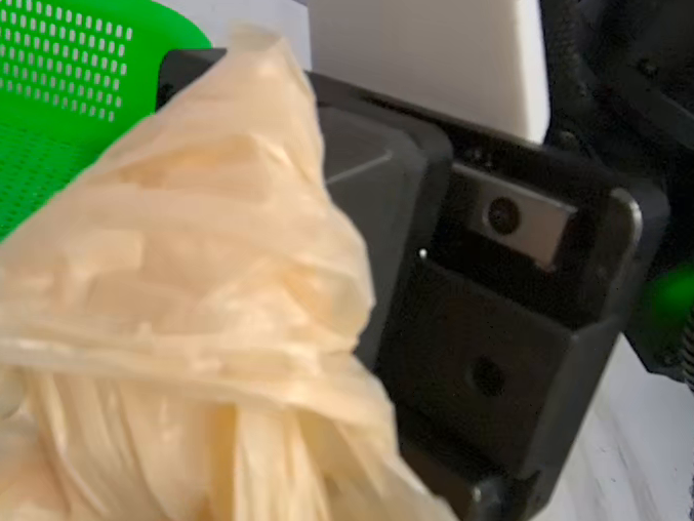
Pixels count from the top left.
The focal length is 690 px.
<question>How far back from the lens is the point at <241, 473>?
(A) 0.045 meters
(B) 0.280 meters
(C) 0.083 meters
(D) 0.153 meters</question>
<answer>C</answer>
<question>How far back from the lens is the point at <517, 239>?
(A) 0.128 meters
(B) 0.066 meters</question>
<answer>A</answer>
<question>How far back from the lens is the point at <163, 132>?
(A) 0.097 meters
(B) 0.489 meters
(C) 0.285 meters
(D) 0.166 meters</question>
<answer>A</answer>
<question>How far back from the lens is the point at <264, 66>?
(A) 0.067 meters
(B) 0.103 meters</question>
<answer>B</answer>
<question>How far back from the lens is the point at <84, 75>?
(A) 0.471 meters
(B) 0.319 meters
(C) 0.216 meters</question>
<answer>A</answer>
